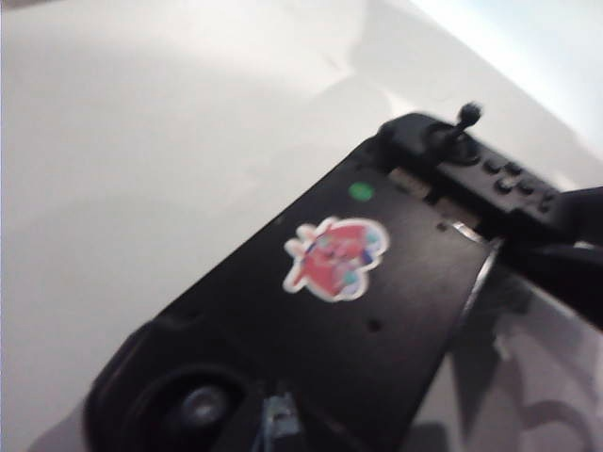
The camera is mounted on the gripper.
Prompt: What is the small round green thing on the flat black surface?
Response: A green dot, probably a sticker

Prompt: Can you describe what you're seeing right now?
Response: A black device like a game controller, with a thumbstick, buttons and a colorful sticker, lies on a pale surface, and the view is blurry.

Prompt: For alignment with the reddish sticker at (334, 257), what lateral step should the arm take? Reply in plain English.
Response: Just about 1.8 centimeters right.

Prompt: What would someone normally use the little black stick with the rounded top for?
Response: It is normally pushed with a thumb to control movement, as in a game.

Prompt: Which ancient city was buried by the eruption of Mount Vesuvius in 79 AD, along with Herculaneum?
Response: Pompeii

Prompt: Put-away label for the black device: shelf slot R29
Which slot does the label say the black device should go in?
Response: The label says it should go in shelf slot R29.

